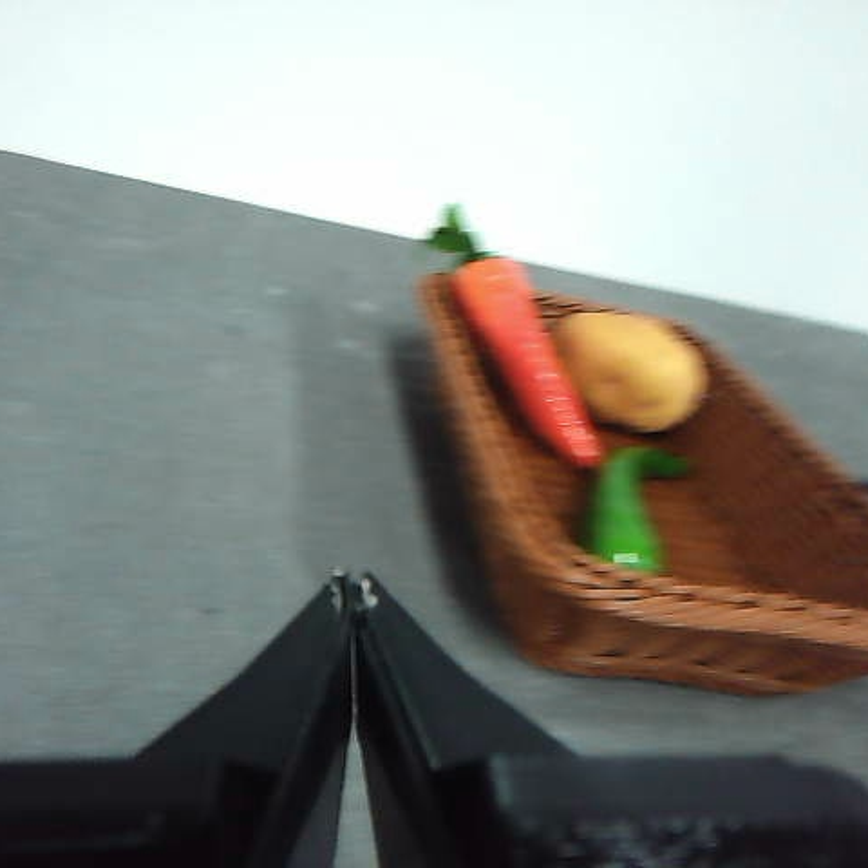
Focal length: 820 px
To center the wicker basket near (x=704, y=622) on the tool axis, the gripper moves 11.3 centimetres to the right and 7.8 centimetres down.
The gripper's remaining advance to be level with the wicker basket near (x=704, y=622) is 11.3 centimetres.
